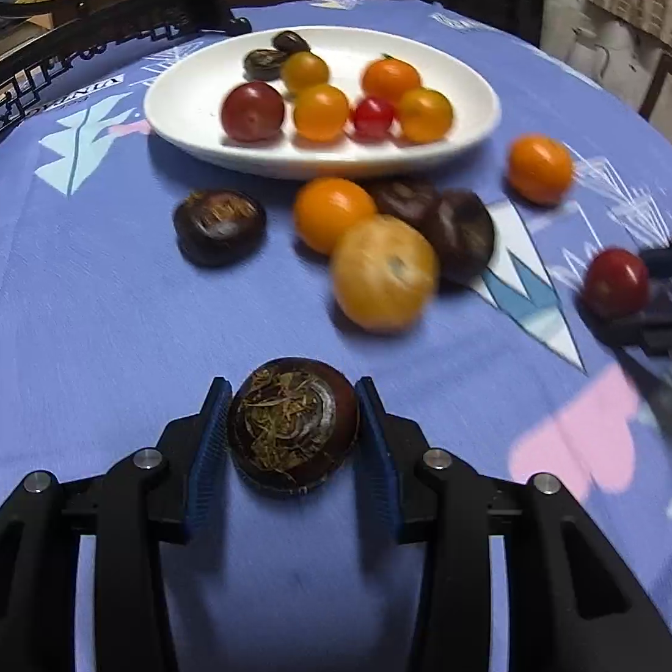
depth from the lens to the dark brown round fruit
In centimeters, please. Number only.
9.6

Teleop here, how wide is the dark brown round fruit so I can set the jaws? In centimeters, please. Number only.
3.7

